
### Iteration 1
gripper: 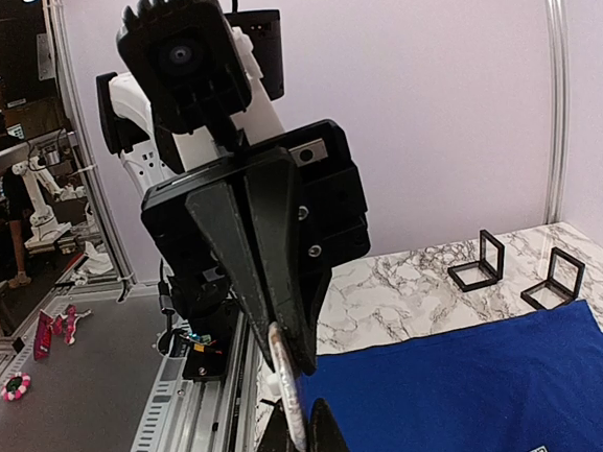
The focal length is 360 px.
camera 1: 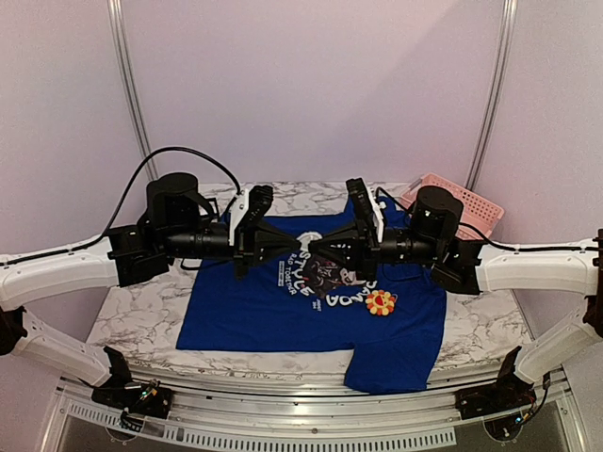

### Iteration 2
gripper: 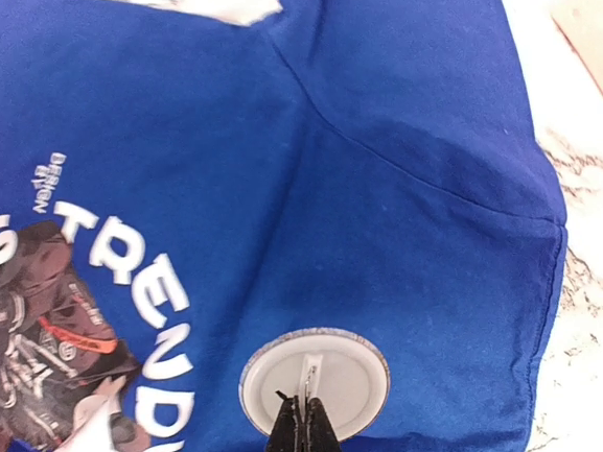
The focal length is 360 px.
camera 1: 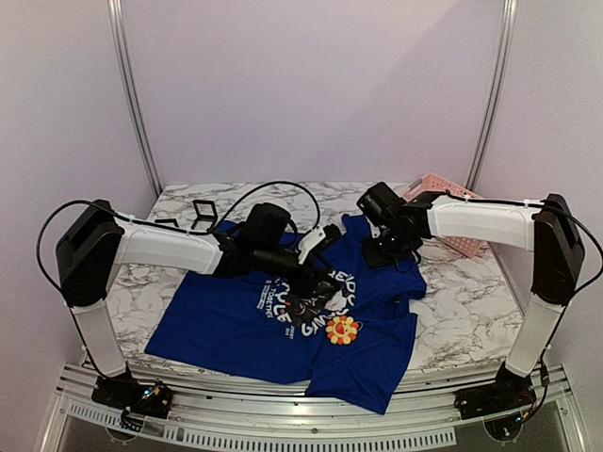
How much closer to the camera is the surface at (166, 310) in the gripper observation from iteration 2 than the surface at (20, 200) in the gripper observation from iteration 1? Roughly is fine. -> 239cm.
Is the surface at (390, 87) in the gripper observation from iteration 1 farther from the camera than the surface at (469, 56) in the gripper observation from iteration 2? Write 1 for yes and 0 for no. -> 1
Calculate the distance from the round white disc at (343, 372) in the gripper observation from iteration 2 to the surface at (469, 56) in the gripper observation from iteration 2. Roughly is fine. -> 18cm.
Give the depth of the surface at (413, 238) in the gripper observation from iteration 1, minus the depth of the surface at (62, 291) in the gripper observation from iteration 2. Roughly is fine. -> 59cm.
